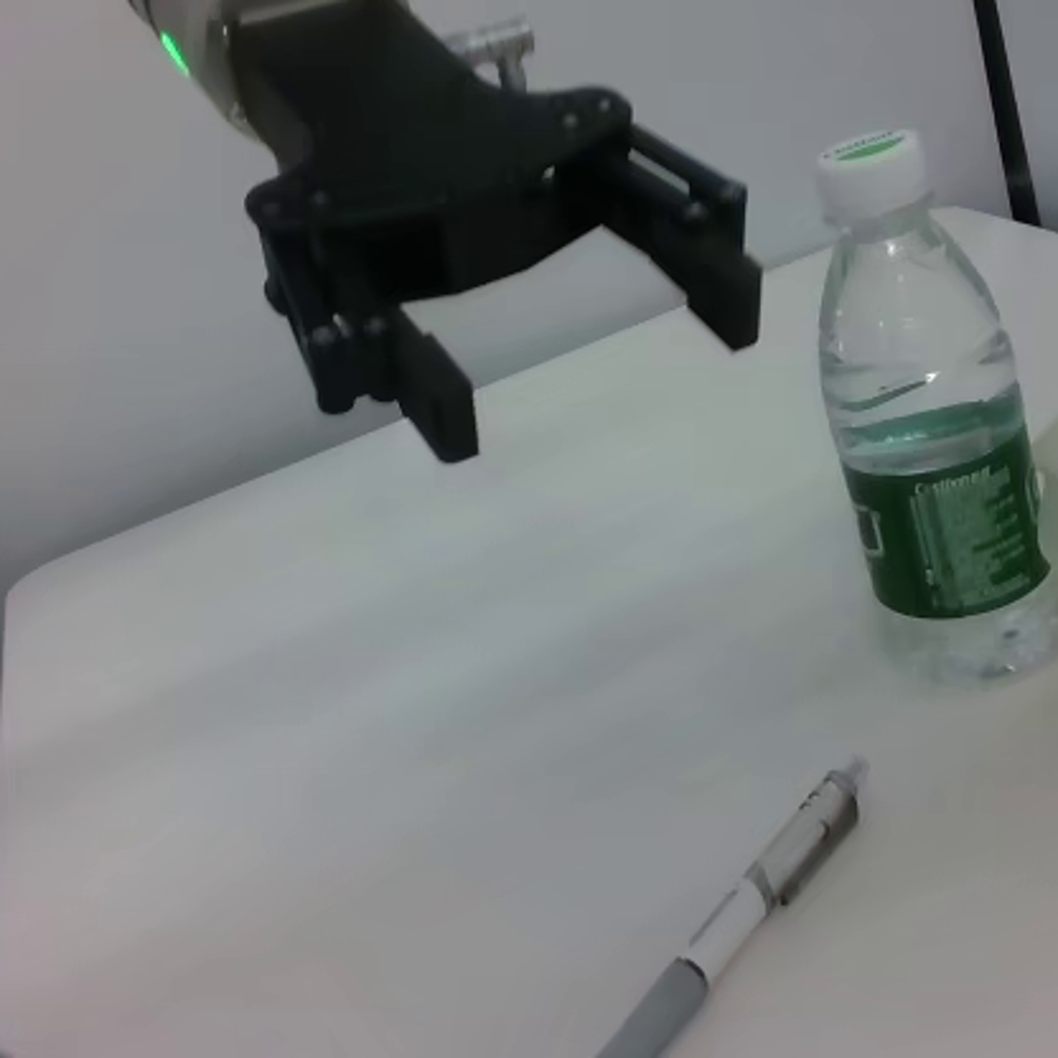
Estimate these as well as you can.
Input: How much is the width of the bottle? No need to be exact.
Output: 2 inches
Input: Looking at this photo, what's the depth of the silver pen? No need to be exact.
Output: 18 inches
Input: Could you tell me how long the bottle is in the real world? No need to be exact.
Output: 7 inches
